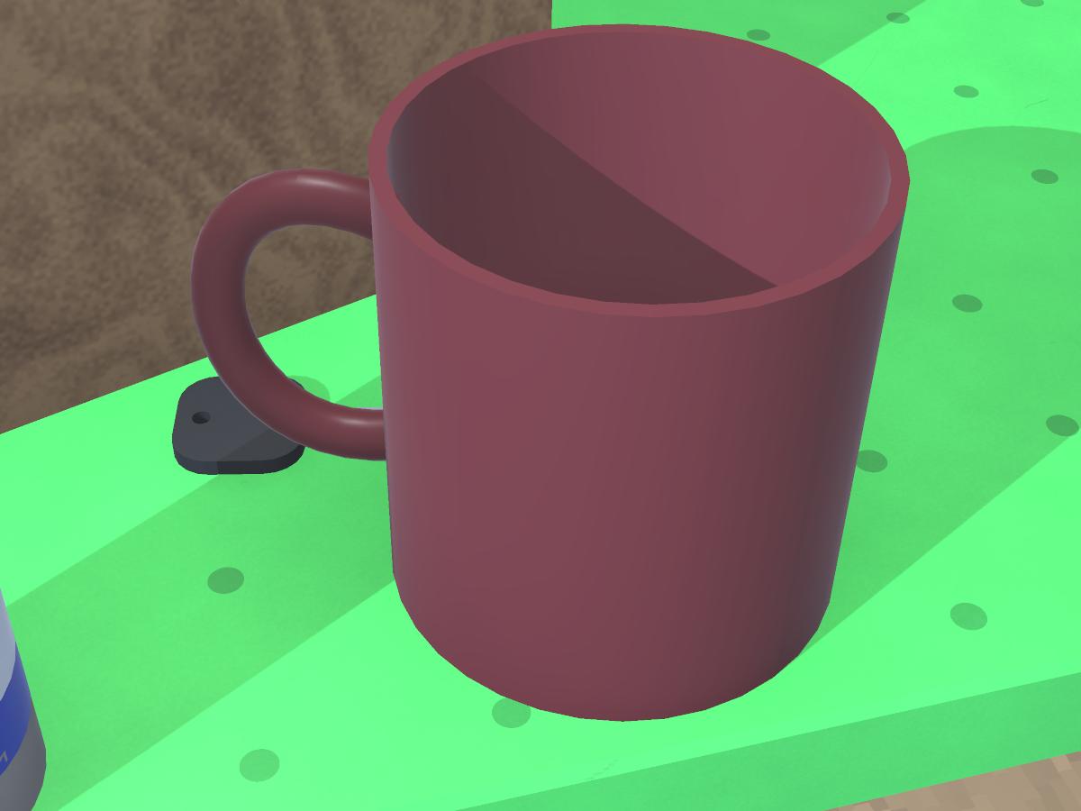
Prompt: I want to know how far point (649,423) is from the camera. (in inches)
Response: 9.8

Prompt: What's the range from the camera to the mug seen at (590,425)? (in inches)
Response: 9.8

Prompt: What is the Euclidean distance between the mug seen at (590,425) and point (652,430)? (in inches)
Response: 0.4

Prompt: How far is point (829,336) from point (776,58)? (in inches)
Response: 2.6

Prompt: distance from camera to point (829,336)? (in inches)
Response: 9.9

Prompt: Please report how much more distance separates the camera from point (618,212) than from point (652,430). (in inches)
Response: 3.0

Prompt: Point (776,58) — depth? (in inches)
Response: 11.5

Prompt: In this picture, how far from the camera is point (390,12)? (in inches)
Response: 13.6

